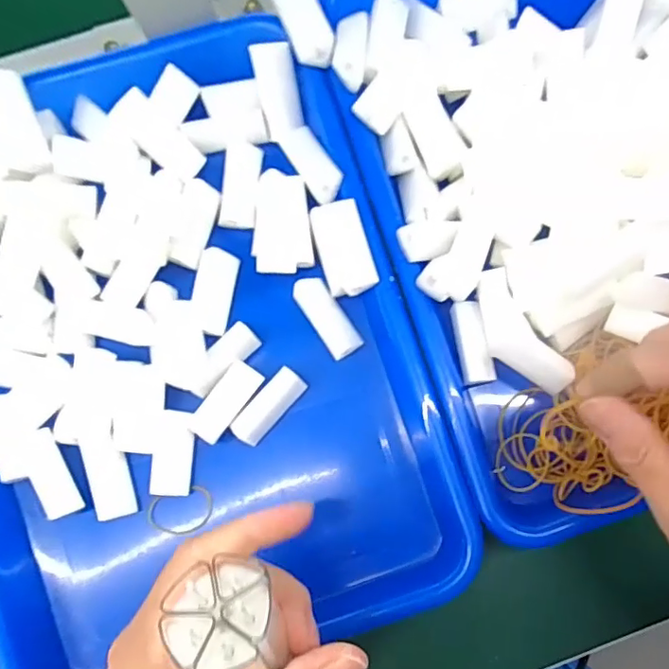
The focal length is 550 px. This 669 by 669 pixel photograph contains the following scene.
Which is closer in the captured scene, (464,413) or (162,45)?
(464,413)

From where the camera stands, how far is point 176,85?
0.340m

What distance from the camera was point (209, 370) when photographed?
0.316 metres

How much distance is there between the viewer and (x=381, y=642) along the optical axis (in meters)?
0.289

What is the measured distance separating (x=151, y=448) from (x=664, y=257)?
291mm

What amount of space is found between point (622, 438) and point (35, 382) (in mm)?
293

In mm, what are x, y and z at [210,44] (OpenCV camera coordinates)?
(-60, -146, 337)

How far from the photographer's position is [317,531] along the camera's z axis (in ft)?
0.982

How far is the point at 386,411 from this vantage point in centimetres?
31.1

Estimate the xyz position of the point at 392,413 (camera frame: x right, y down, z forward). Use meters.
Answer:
(0.035, 0.047, 0.310)

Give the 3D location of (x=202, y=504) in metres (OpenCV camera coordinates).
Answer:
(-0.072, 0.097, 0.305)

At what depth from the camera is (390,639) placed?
0.949ft

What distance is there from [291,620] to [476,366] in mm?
161

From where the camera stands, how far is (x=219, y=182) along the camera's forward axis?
34.4cm

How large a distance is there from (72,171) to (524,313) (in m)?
0.255

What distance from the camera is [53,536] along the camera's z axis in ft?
1.001

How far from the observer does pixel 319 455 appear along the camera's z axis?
0.311m

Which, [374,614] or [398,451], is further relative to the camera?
[398,451]

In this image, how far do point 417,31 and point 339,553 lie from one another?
29.4cm

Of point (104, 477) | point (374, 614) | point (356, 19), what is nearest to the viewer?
point (374, 614)

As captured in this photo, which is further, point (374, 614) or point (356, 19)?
point (356, 19)

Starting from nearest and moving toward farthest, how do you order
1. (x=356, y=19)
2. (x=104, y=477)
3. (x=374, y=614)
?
(x=374, y=614) < (x=104, y=477) < (x=356, y=19)

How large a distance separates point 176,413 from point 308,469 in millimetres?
76
